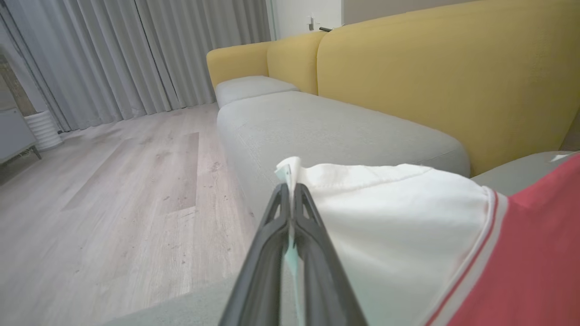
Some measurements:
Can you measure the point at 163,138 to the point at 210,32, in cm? about 175.1 cm
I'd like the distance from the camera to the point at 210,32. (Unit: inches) about 112.2 in
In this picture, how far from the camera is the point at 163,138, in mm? about 1990 mm
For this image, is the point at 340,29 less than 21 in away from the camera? nope
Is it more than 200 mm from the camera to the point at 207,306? yep
